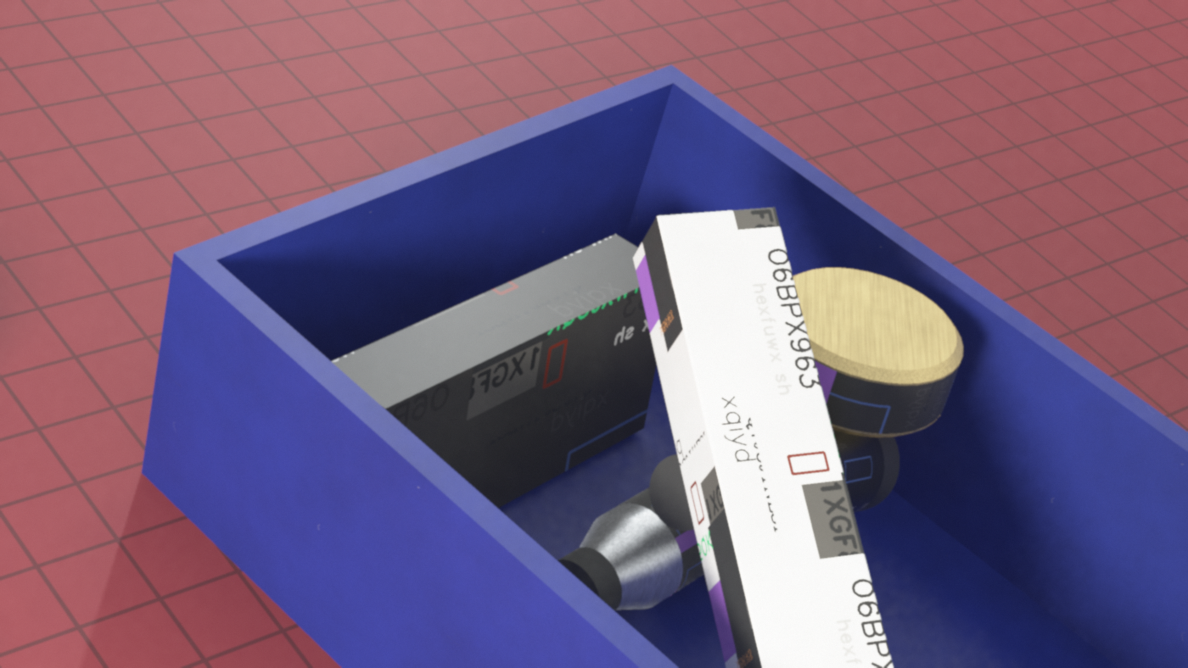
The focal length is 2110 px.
What is the range offset of point [704, 51] behind the can at [877, 351], in centimetres? Round it. Write numbers in words. forty centimetres
Which is farther out, point [22, 398] or point [429, 603]? point [22, 398]
Which is farther from the spot the photo was taken from, the box at [523, 372] or point [951, 127]? point [951, 127]
Estimate the camera's range to point [595, 214]. [centimetres] Round it. Write numbers in words. one hundred three centimetres
Compared with point [146, 164], is point [758, 547] closer to the camera? yes
